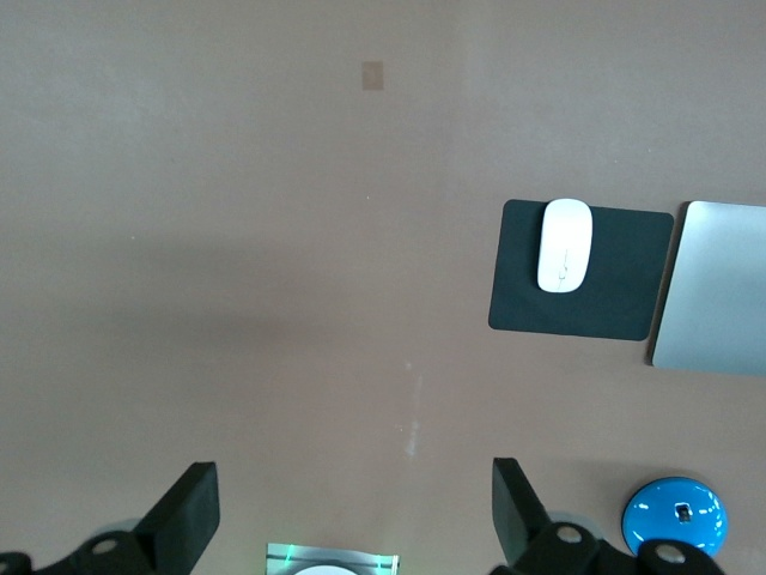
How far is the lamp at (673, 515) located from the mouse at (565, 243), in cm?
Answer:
42.0 cm.
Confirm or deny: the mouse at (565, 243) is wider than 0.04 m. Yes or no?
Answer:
Yes.
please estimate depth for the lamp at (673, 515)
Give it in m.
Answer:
0.634 m.
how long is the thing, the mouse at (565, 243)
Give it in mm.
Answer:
110 mm.
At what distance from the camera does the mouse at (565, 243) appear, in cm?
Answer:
54.1 cm.
